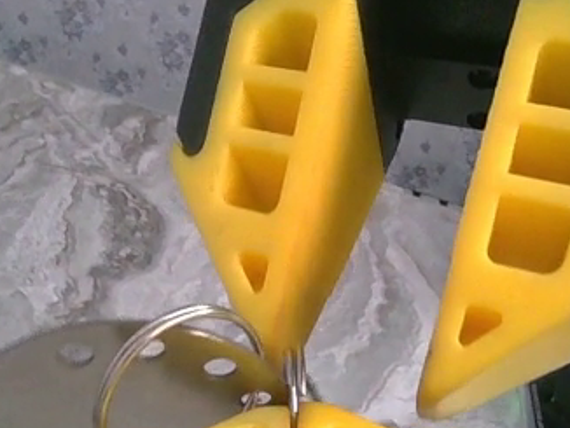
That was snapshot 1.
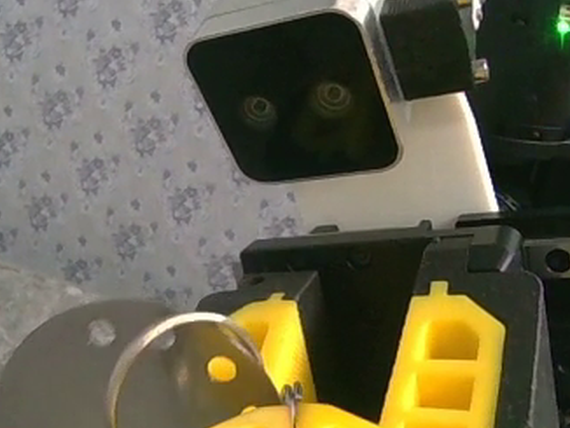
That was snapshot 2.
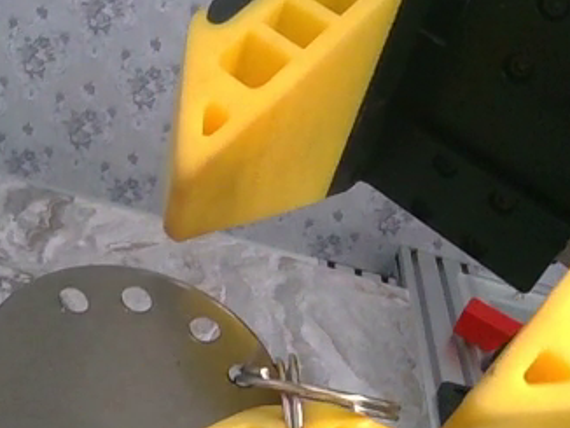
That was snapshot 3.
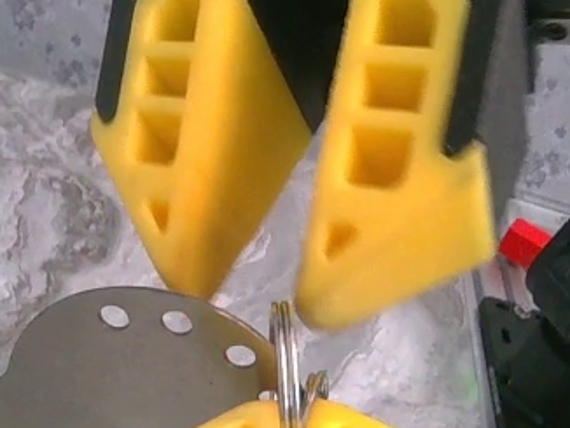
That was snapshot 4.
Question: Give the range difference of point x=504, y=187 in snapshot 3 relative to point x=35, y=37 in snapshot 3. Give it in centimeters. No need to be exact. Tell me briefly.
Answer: Looks like -52 cm.

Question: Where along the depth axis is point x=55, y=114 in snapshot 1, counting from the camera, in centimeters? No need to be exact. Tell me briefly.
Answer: Roughly 63 cm.

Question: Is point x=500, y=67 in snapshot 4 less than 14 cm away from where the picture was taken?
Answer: yep

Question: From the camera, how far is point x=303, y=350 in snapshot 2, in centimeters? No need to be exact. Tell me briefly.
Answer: Depth: 15 cm.

